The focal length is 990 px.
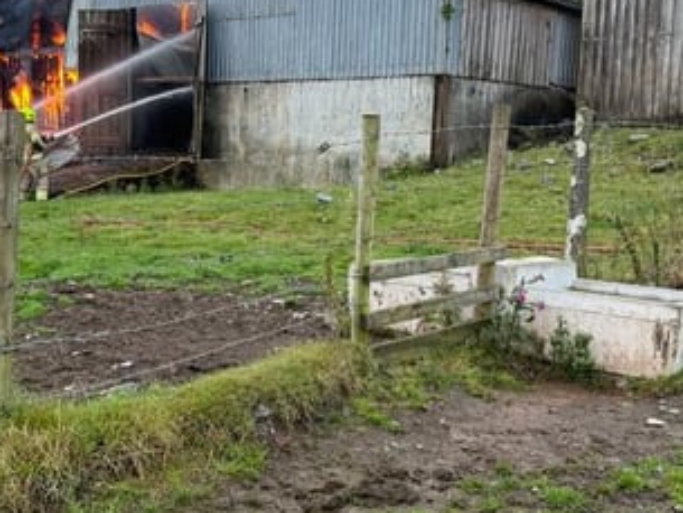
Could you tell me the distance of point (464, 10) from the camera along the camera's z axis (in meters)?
19.5

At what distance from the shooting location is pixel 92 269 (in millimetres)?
10630

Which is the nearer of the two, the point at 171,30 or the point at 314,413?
the point at 314,413

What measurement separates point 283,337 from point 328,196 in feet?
32.0

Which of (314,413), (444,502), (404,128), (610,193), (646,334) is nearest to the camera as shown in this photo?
(444,502)

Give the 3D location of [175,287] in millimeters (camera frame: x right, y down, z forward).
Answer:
(-1648, 311, 9702)

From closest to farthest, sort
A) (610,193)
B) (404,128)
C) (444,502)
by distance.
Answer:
1. (444,502)
2. (610,193)
3. (404,128)

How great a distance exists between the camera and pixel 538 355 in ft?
24.0

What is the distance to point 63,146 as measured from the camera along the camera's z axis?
2236 cm

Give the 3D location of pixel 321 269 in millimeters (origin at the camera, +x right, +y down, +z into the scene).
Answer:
(-214, 140, 10180)

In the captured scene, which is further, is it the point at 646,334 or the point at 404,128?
the point at 404,128

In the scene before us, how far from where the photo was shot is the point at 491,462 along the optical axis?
5.35 m

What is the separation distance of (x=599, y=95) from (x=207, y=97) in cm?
872

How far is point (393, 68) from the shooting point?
2003 centimetres

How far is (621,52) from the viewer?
20.4 m

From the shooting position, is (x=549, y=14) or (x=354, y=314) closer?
(x=354, y=314)

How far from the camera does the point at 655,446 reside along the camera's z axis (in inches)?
227

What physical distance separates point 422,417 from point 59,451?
92.2 inches

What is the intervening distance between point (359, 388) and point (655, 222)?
20.0 feet

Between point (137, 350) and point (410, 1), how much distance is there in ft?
46.4

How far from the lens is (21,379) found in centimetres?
646

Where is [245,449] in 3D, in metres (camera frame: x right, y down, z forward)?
(-0.51, 1.01, 5.12)

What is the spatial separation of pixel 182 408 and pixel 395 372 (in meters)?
1.84
